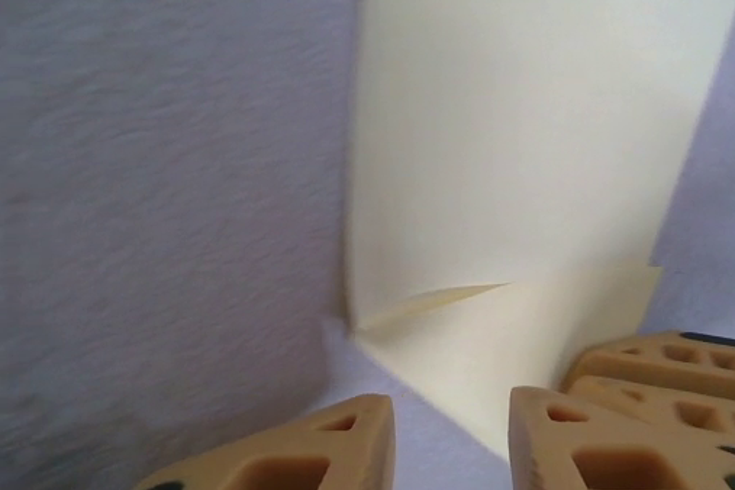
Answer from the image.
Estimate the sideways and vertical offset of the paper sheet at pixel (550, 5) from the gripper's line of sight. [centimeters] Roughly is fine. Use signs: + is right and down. 2, -6
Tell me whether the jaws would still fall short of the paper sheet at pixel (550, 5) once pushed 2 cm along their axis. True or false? True.
